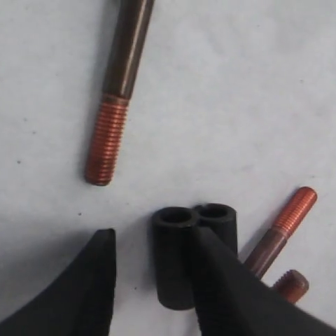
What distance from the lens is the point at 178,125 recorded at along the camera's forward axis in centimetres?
13.2

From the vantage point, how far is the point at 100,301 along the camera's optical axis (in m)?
0.078

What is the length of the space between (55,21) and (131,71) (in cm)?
2.7

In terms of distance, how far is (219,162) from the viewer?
5.76 inches

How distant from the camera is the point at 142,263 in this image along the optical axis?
0.136 m

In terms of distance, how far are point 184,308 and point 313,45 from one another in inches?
5.06

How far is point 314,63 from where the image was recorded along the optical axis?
16.4 centimetres

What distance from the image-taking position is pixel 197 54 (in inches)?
5.10

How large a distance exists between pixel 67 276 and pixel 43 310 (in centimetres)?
1.5

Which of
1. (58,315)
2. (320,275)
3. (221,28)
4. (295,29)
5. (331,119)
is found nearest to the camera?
(58,315)

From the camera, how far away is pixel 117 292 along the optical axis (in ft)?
0.322

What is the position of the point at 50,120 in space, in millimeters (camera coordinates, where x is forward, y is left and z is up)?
(107, 37, 15)

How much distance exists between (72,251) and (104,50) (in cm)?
6.9

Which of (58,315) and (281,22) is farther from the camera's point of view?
(281,22)

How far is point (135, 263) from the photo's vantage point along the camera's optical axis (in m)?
0.134

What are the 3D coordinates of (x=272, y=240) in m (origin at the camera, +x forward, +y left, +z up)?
(0.162, -0.048, -0.033)

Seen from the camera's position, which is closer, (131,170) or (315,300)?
(131,170)
